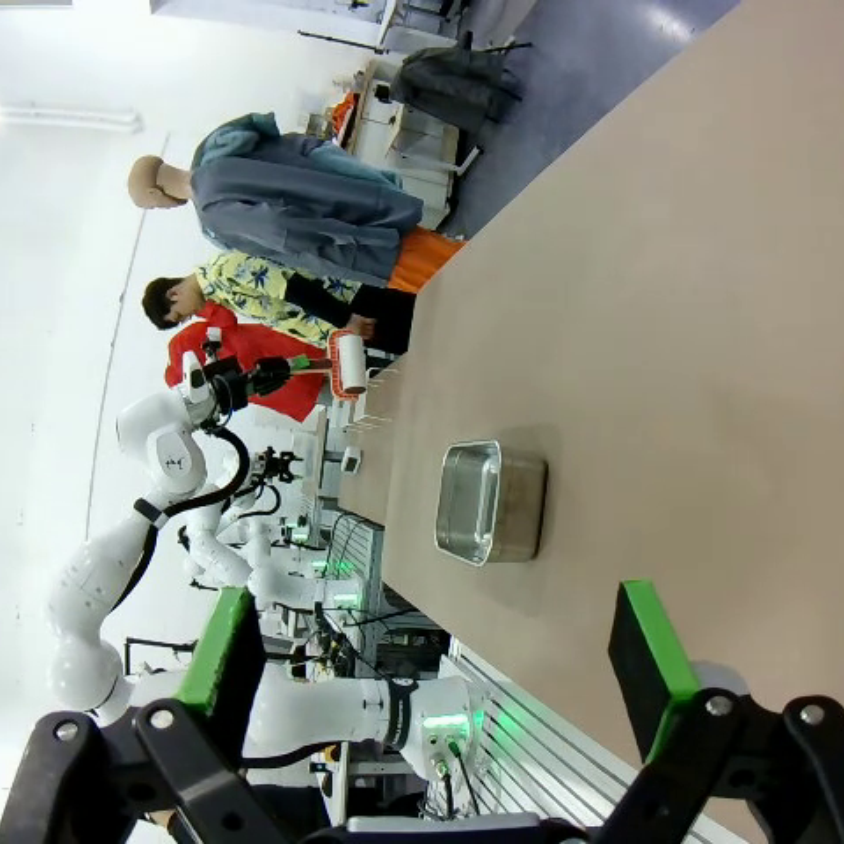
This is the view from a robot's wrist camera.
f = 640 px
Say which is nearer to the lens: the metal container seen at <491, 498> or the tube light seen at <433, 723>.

the metal container

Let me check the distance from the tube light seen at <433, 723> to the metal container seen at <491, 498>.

502 mm

